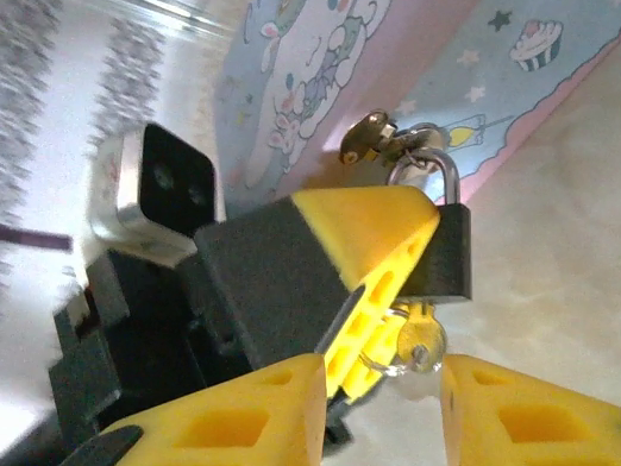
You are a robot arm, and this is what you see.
* **sideways offset of the silvery shackle @ x=451, y=182 from fingertips:** Right: 2.1 centimeters
* **the padlock @ x=445, y=256 sideways correction:** Right: 1.8 centimeters
* **end effector advance needed to reach the padlock @ x=445, y=256:** 4.6 centimeters
* **end effector tip to the brass-coloured key @ x=420, y=344 distance:** 4.2 centimeters
* **gripper advance to level with the silvery shackle @ x=451, y=182:** 6.3 centimeters
* **the silvery shackle @ x=451, y=182 vertical offset from gripper line, gripper frame:** Up: 1.5 centimeters
